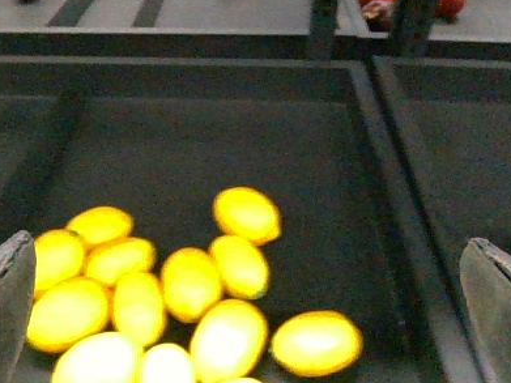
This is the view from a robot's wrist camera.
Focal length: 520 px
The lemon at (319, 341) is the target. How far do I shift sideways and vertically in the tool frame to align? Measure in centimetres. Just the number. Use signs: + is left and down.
[-9.8, 34.1]

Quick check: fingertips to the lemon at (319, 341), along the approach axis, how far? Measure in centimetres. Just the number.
25.1

